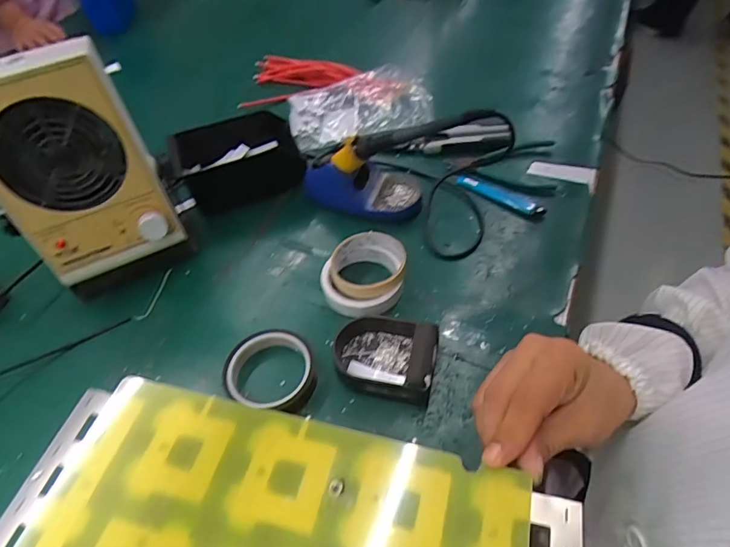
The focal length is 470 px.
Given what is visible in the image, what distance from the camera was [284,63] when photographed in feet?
2.653

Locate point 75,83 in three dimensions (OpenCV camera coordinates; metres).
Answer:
(-0.258, -0.169, 0.416)

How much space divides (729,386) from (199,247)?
1.766 ft

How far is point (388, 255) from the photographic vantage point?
1.781ft

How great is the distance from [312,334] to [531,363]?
0.891 ft

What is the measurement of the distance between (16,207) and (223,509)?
14.81 inches

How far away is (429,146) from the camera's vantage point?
0.669 metres

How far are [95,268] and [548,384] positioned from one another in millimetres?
476

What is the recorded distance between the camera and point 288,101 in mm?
765

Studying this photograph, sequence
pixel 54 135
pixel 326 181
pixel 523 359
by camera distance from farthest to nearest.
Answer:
pixel 326 181 → pixel 54 135 → pixel 523 359

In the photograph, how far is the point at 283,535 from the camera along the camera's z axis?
0.841 ft

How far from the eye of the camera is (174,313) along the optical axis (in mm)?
547

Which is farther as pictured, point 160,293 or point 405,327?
point 160,293

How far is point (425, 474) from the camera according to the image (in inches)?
10.58

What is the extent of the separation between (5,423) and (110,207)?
0.236 m

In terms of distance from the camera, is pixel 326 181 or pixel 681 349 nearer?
pixel 681 349

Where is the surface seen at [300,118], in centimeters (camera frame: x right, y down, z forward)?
(-10.2, -24.3, 72.9)

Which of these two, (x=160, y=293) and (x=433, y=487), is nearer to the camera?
(x=433, y=487)

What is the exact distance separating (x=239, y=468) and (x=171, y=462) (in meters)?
0.044

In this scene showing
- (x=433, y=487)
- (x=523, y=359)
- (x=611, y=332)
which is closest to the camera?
(x=433, y=487)

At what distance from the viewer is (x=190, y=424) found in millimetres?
303

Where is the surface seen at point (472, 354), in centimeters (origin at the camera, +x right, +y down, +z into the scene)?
(11.0, 8.3, 47.5)

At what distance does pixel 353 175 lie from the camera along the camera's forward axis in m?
0.582
